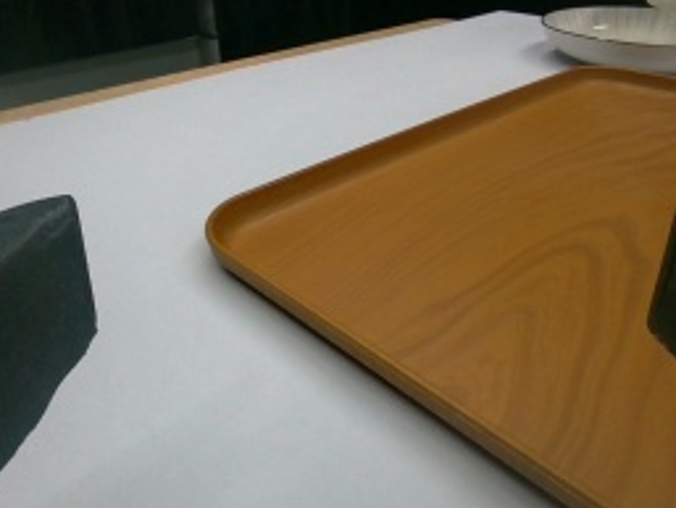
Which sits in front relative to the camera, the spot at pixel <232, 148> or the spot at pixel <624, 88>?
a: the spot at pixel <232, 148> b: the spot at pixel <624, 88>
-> a
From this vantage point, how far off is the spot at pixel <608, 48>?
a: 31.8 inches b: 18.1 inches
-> b
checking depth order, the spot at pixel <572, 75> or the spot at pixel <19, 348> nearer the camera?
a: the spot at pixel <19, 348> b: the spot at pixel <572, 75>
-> a
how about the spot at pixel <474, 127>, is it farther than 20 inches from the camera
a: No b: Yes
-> a
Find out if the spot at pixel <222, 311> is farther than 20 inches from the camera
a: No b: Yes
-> a
